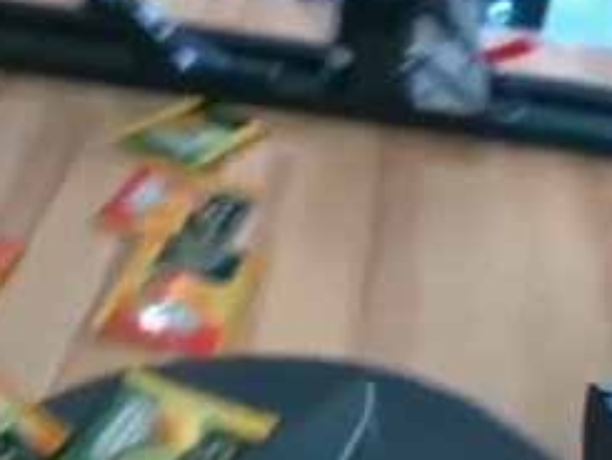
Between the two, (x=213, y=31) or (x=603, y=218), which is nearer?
(x=603, y=218)

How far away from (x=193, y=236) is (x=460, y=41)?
23.1 centimetres

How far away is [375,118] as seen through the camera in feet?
1.928

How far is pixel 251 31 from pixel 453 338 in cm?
34.7

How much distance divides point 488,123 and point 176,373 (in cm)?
29.8

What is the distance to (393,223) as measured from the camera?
0.503 m

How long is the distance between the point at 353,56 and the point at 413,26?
0.046m

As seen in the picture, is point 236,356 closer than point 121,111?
Yes

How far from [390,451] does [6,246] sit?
0.236 m

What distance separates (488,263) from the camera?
0.480m

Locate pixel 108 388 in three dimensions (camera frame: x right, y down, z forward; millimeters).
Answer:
(-90, 74, 387)

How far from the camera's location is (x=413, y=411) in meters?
0.390

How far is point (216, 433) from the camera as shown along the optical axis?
0.369 meters

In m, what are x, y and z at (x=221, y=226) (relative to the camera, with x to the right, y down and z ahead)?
(-0.048, -0.002, 0.486)

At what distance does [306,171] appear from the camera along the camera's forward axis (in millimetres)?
538

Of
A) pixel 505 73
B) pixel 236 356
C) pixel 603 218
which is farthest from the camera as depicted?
pixel 505 73

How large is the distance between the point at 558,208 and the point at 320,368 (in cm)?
21.7

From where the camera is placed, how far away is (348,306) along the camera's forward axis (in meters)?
0.445

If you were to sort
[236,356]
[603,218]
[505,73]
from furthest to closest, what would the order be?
[505,73] → [603,218] → [236,356]

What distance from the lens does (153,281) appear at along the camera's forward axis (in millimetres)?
446

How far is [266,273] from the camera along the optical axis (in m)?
0.460

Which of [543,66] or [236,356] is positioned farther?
[543,66]

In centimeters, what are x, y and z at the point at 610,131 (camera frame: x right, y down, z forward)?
(22.3, -7.3, 57.9)
